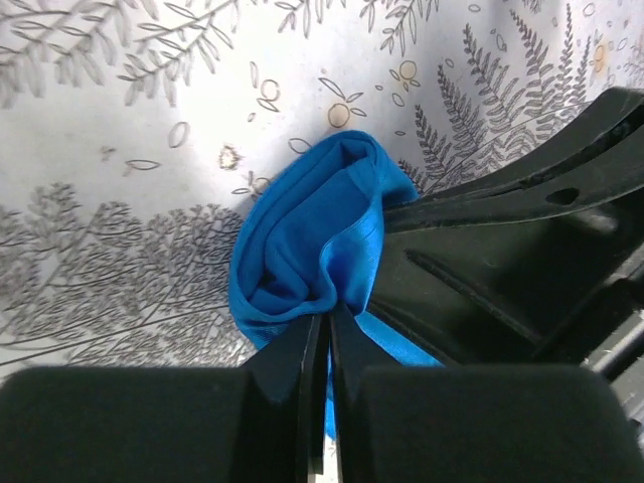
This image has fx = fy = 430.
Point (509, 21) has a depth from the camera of 18 cm.
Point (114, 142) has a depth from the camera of 11 cm.
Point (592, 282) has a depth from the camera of 12 cm.
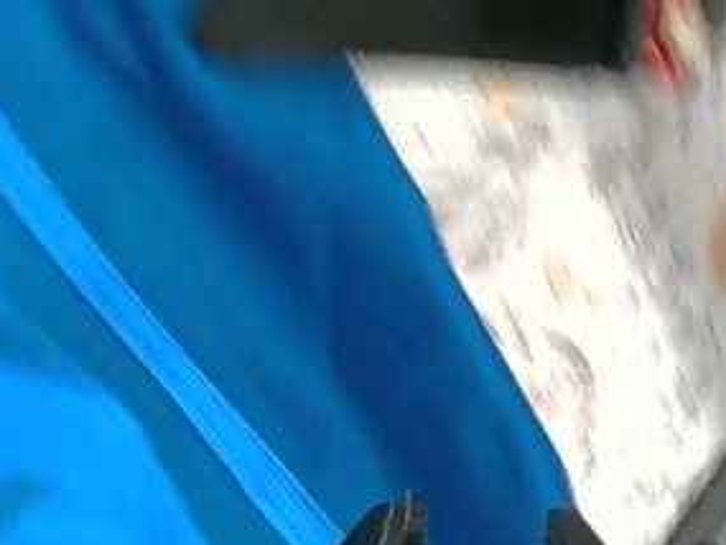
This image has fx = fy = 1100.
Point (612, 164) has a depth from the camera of 36 cm.
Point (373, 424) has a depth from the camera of 28 cm.
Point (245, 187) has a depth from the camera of 26 cm.
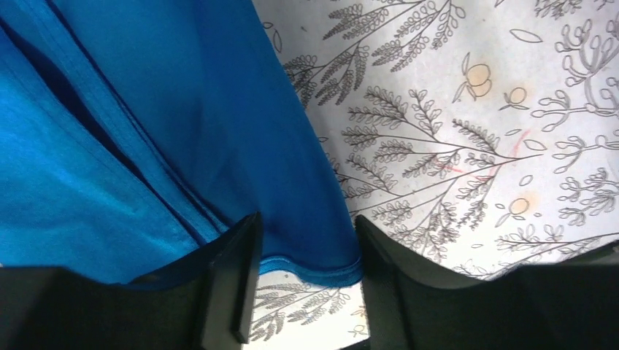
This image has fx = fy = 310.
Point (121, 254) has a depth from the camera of 14 cm.
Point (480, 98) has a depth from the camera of 13 cm.
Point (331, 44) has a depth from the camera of 12 cm.
